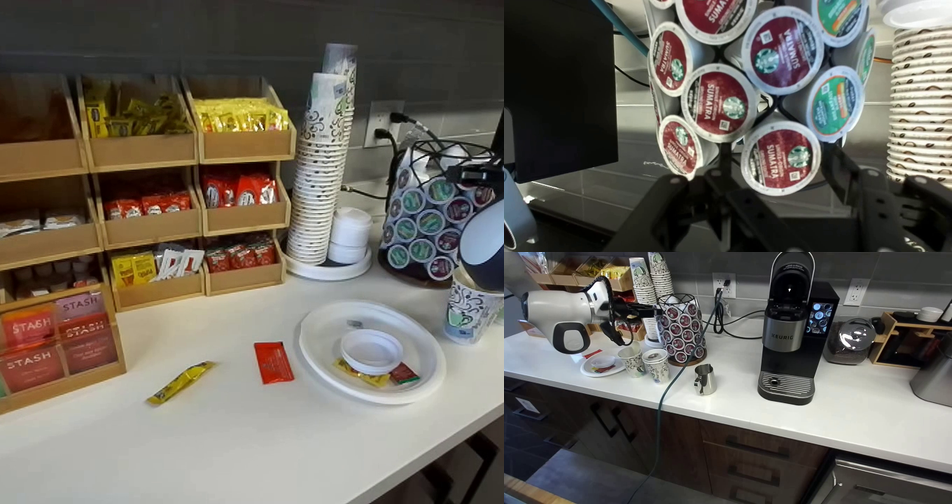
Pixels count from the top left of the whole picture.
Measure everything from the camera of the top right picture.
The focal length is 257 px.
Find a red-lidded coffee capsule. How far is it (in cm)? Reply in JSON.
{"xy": [782, 159], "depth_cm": 15.6}
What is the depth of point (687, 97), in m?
0.167
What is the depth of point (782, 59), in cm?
15.2
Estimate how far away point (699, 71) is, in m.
0.160
